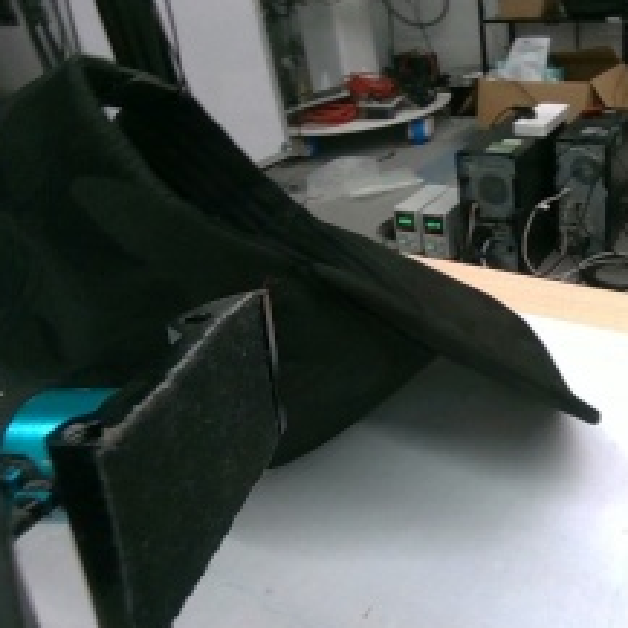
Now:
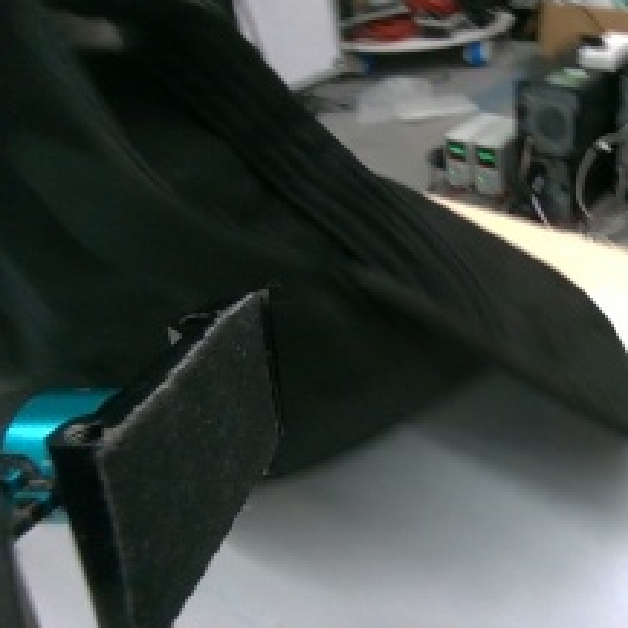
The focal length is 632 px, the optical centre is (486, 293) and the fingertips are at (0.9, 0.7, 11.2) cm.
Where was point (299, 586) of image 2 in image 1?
[283, 556]
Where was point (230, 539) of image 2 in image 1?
[228, 536]
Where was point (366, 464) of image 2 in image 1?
[335, 461]
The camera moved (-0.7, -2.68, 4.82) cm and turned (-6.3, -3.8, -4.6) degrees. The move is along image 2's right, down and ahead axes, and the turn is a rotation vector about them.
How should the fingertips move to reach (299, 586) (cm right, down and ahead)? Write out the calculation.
Same point in image 1: (283, 556)
Lens distortion: small
Corrected for the turn = (283, 556) rotated by (6.3, 3.8, 4.6) degrees = (318, 459)
Disparity in y = 459 − 586 = -127 px
Pixels from centre = 459 − 293 = 166 px
Depth = (focal length × move down − pixels from centre × move ahead) ÷ disparity = (632 × (-2.68) − 166 × 4.82) ÷ (-127) = (-1693.76 − 800.12) ÷ (-127) = -2493.88 ÷ (-127) = 19.6 cm
Right of the camera ≈ -5.9 cm
Down from the camera ≈ 9.2 cm
From the fingertips = (right, down, depth) − fingertips = (-5.9, 9.2, 19.6) − (0.9, 0.7, 11.2) = (-6.8, 8.5, 8.4) cm
Between the fingers? no
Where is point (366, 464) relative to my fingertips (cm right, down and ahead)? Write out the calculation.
Same point in image 1: (335, 461)
Lens distortion: small
Corrected for the turn = (335, 461) rotated by (6.3, 3.8, 4.6) degrees = (372, 376)
Disparity in y = 376 − 464 = -88 px
Pixels from centre = 376 − 293 = 83 px
Depth = (focal length × move down − pixels from centre × move ahead) ÷ disparity = (632 × (-2.68) − 83 × 4.82) ÷ (-88) = (-1693.76 − 400.06) ÷ (-88) = -2093.82 ÷ (-88) = 23.8 cm
Right of the camera = (x − centre x) × depth ÷ focal length = (366 − 486) × 23.8 ÷ 632 = -4.5 cm
Down from the camera = (y − centre y) × depth ÷ focal length = (464 − 293) × 23.8 ÷ 632 = 6.4 cm
From the fingertips = (right, down, depth) − fingertips = (-4.5, 6.4, 23.8) − (0.9, 0.7, 11.2) = (-5.4, 5.7, 12.6) cm
Between the fingers? no
